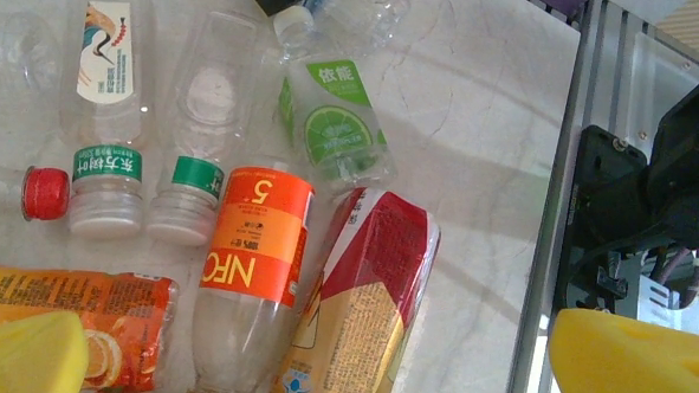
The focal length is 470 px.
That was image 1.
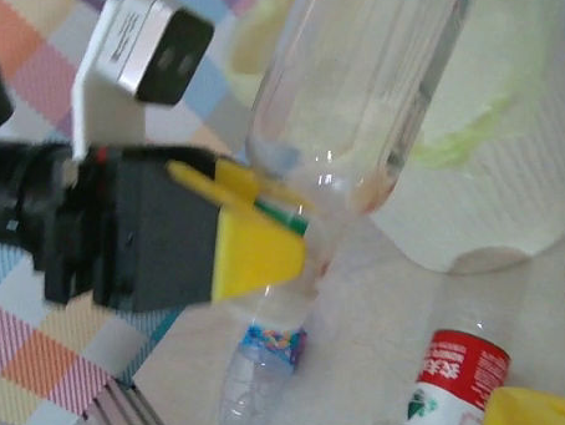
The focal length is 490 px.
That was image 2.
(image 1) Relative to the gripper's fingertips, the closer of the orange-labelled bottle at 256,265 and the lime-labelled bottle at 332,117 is the orange-labelled bottle.
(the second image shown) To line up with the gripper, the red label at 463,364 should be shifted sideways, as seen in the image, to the left.
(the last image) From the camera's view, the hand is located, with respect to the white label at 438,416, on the left.
